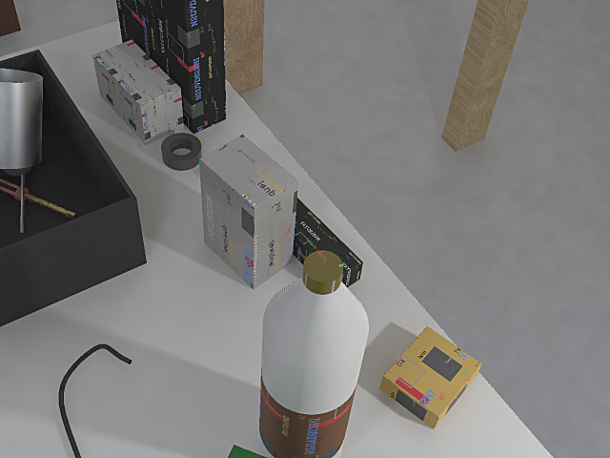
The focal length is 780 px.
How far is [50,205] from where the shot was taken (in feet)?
3.251

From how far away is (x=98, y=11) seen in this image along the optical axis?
2786mm

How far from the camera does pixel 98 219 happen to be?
2.826ft

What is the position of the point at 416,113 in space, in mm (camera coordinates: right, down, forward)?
(365, -377, 2545)

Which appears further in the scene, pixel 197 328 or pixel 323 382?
pixel 197 328

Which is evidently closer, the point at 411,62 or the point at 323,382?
the point at 323,382

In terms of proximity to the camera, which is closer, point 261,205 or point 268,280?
point 261,205

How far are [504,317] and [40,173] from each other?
4.505 feet

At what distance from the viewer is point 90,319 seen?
2.978ft

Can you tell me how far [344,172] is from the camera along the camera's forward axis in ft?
7.728

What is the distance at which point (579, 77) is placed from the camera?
8.900 feet

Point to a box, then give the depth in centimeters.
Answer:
(430,377), 85.2 centimeters

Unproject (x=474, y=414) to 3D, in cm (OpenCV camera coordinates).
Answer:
(18.6, 20.4, 86.0)

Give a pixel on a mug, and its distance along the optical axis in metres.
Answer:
(20, 118), 0.919 metres

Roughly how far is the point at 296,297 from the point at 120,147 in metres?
0.566

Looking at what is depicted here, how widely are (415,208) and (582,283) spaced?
0.507m

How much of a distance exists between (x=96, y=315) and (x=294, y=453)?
1.009ft

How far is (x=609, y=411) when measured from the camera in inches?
74.67

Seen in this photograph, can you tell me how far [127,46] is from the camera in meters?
1.111
